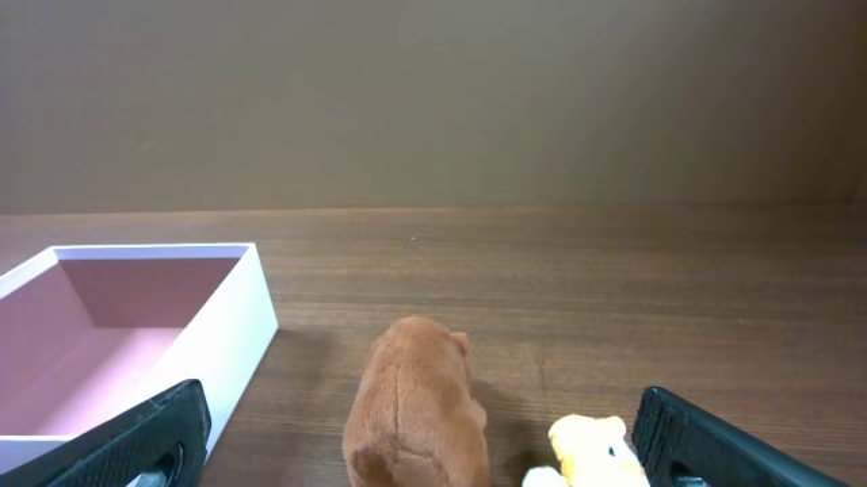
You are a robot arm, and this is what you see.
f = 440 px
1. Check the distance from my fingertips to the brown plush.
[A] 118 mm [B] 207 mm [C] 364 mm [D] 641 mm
A
